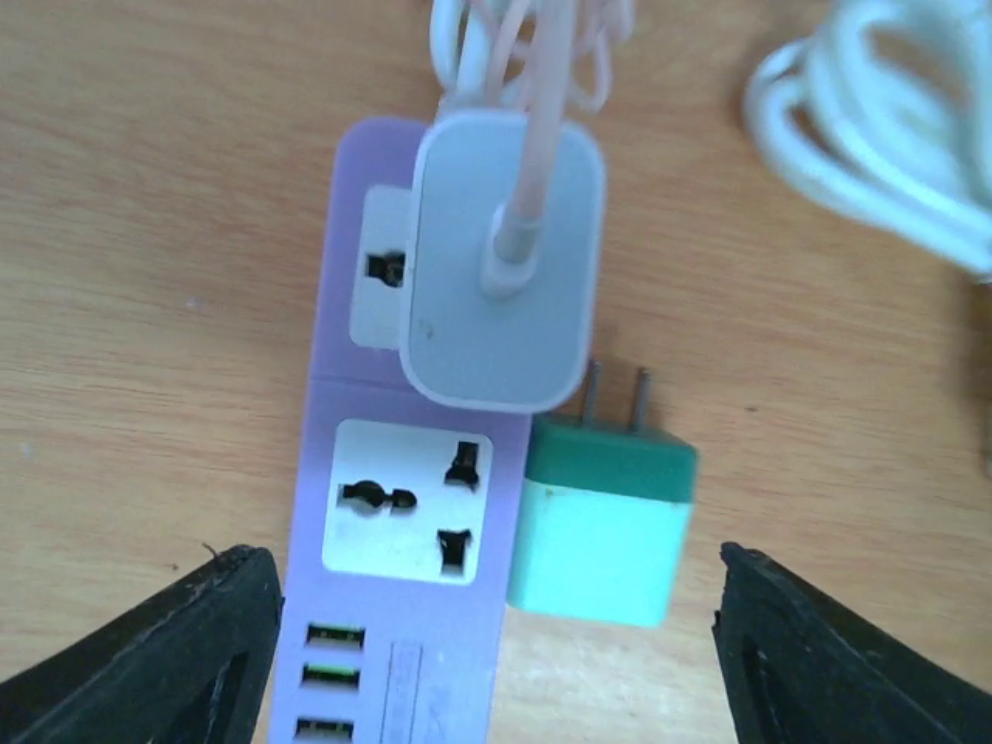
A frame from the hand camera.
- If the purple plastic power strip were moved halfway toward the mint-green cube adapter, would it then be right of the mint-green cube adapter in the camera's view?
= no
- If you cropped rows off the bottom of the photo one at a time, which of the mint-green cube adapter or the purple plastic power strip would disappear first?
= the mint-green cube adapter
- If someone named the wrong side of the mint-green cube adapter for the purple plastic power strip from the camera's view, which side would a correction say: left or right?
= left
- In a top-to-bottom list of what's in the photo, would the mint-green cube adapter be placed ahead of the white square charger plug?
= no
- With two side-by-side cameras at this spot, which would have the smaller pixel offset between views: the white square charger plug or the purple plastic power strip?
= the purple plastic power strip
